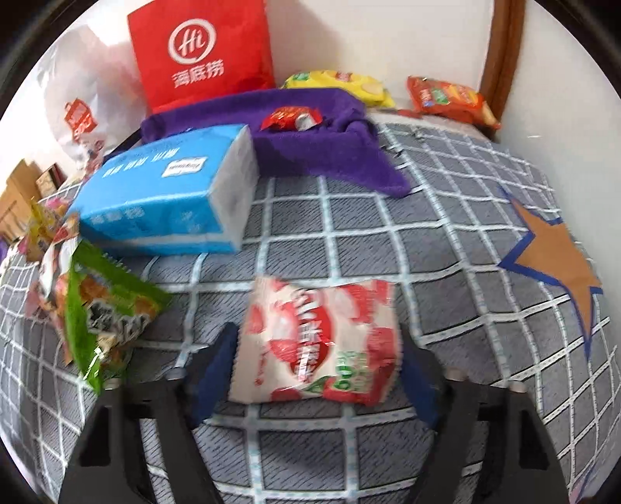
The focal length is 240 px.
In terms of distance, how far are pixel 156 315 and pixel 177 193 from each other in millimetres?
73

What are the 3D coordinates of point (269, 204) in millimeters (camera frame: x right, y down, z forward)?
(-35, -46, 175)

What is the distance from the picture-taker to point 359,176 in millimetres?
180

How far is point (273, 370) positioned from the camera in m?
0.090

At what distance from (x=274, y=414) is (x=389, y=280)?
0.304 ft

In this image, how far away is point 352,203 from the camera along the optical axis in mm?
172

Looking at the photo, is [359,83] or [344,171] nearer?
[344,171]

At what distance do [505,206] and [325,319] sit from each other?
209mm

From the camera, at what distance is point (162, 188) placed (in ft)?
0.347

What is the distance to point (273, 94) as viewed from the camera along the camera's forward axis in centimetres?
28.8

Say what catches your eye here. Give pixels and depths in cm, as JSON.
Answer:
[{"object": "grey checked bedspread", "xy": [446, 240], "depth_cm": 14.5}, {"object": "yellow bag", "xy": [342, 83], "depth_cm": 30.4}, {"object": "orange-red bag", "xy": [450, 97], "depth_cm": 31.0}, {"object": "red-and-white strawberry-print snack packet", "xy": [318, 341], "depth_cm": 9.2}]

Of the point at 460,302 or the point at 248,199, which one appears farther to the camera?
the point at 248,199

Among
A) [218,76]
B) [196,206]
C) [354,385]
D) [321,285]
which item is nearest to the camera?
[354,385]

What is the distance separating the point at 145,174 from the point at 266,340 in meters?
0.124

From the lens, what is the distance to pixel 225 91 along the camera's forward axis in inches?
11.45

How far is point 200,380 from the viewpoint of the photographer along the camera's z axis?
0.064 meters

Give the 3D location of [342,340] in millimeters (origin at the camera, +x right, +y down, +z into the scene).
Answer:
(11, 30, 92)

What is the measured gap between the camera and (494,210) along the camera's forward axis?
0.168 meters
